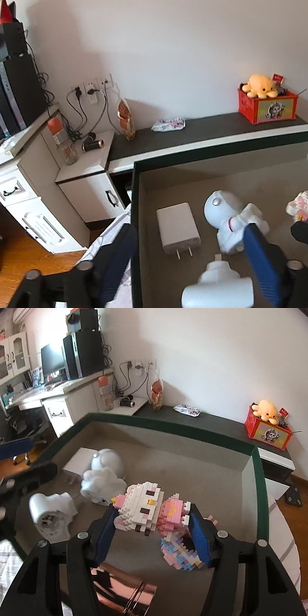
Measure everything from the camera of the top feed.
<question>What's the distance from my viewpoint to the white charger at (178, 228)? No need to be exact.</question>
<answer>19 centimetres</answer>
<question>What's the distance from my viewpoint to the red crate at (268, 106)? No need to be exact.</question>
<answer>93 centimetres</answer>
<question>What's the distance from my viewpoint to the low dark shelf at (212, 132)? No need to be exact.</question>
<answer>100 centimetres</answer>
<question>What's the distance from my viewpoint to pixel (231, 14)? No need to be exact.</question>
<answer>84 centimetres</answer>
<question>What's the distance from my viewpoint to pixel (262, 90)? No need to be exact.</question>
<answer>89 centimetres</answer>
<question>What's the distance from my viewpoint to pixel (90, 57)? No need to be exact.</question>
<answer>96 centimetres</answer>
